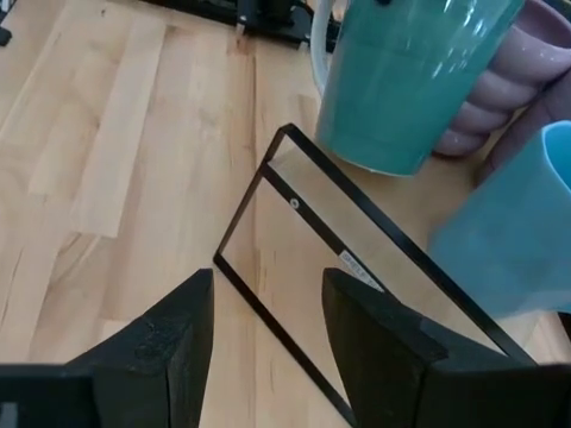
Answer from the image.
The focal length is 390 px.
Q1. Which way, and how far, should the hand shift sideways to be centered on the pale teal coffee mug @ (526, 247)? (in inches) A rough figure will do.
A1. 5 inches to the right

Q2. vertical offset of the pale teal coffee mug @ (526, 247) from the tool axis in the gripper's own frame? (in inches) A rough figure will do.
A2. 1 inch down

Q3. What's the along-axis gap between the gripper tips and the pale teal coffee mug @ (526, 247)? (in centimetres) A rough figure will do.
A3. roughly 8 centimetres

